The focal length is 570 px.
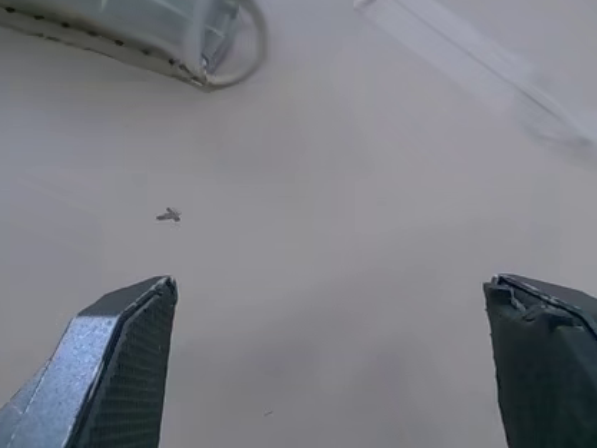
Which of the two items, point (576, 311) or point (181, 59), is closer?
point (576, 311)

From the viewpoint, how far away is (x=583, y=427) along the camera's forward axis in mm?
67

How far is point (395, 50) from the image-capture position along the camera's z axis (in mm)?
329

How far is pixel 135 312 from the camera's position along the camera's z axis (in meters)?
0.079

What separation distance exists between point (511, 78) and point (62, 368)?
32.2 cm

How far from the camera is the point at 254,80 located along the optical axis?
27.9 cm

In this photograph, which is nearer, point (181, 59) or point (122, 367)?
point (122, 367)

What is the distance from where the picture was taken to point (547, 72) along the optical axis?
0.343 meters

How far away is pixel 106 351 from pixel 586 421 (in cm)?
5.8

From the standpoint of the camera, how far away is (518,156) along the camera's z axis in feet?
0.933

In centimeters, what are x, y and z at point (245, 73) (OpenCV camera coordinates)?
(-2.6, -7.4, 28.1)

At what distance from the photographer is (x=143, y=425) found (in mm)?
77

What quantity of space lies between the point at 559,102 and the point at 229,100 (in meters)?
0.189

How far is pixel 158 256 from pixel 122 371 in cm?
12.5

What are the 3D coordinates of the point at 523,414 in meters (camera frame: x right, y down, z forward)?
(0.033, 0.028, 0.083)

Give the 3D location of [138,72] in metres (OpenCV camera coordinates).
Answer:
(-0.076, -0.071, 0.265)

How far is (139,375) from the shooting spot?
0.252 feet

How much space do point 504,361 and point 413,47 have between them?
0.901 ft

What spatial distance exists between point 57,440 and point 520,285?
0.231ft

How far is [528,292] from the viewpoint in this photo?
8.8cm
